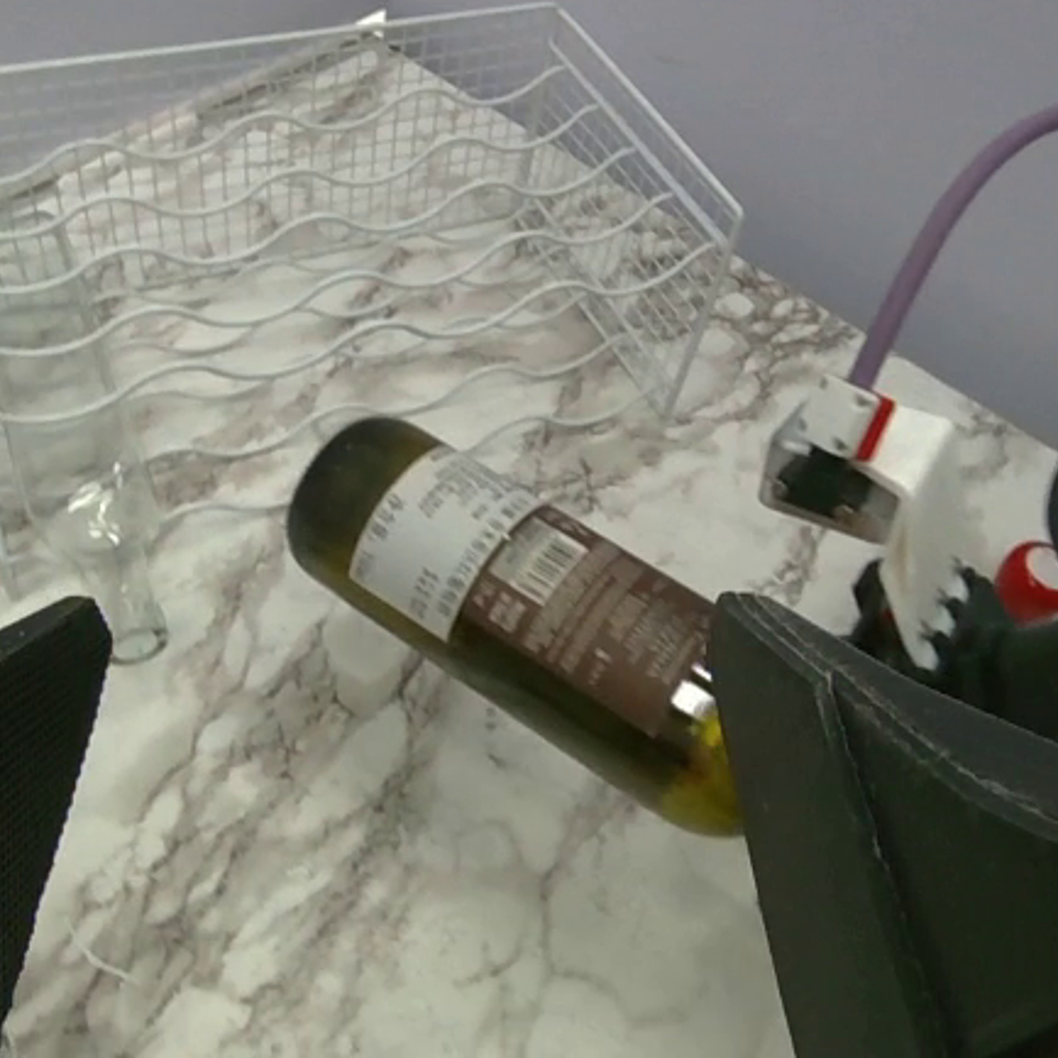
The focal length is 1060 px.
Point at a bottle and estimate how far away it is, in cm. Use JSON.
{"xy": [550, 619], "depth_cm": 35.8}
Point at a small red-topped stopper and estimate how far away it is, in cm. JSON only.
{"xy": [1032, 582], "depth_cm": 48.6}
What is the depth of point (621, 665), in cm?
34.9
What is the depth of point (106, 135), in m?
0.721
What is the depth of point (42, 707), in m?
0.126
